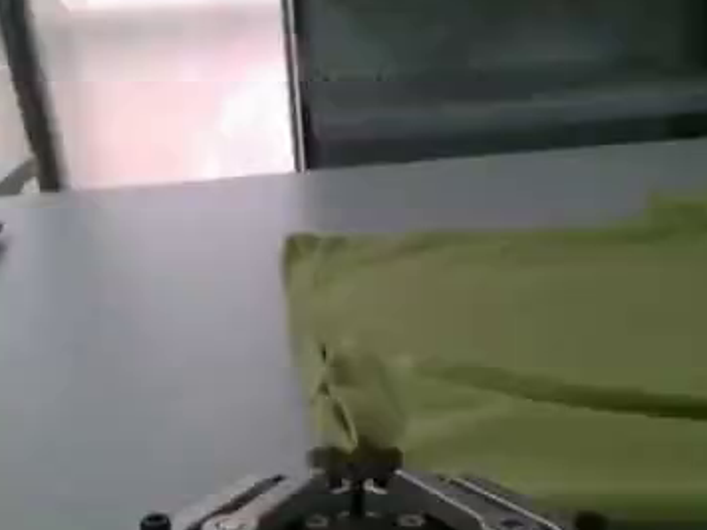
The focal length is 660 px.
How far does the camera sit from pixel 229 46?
1.676 m

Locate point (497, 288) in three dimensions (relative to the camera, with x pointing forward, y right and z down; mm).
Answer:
(400, 86, 15)

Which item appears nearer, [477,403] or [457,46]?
[477,403]

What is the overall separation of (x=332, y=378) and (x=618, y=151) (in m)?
0.492

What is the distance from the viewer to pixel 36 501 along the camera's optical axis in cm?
24.8

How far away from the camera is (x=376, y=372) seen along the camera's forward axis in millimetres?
314

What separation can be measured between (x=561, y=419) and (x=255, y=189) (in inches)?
16.44

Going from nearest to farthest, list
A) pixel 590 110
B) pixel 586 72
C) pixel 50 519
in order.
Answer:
pixel 50 519 < pixel 590 110 < pixel 586 72

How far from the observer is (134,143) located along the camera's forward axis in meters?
1.762

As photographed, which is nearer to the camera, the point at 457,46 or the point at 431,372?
the point at 431,372

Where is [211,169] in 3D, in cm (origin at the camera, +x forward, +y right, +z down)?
(179.8, -39.4, -26.1)

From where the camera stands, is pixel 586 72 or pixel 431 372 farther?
pixel 586 72

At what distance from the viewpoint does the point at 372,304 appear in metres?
0.387

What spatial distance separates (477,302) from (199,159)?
4.984 feet

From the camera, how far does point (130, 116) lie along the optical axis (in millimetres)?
1734

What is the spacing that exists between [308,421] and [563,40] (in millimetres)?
1487

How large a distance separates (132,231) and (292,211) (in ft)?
0.444

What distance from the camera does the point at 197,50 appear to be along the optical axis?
167.7 cm

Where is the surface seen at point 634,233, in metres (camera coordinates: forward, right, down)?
(0.458, 0.190, -0.021)

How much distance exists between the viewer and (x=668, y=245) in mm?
446

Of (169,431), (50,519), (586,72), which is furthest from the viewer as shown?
(586,72)

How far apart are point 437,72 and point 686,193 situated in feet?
3.559

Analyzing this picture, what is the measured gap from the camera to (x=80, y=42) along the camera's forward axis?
1.654 metres
